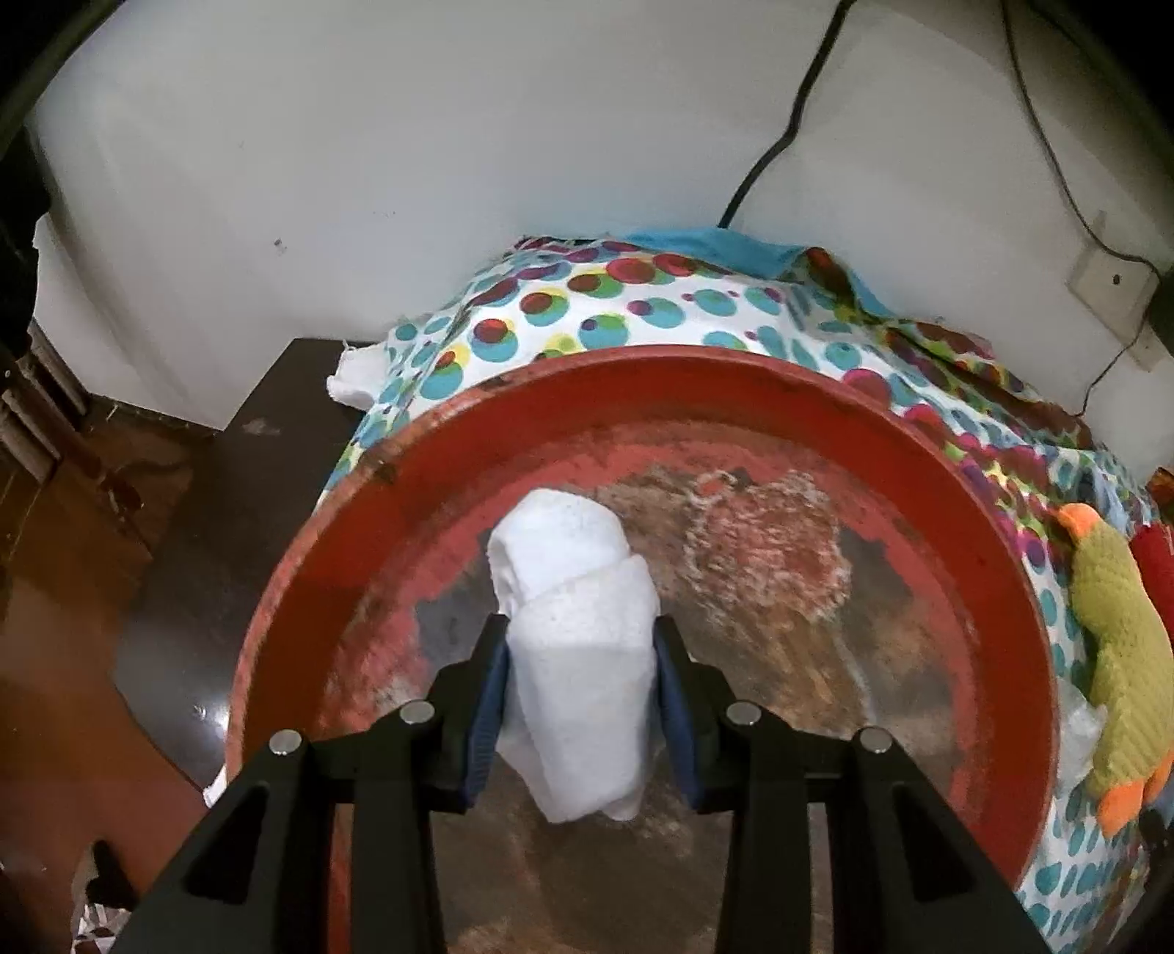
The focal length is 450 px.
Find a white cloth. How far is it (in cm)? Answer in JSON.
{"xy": [580, 604], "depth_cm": 10.3}
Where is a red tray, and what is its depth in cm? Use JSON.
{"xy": [821, 555], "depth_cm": 18.1}
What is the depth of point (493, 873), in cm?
11.9
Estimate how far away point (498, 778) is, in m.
0.138
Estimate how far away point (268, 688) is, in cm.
12.1
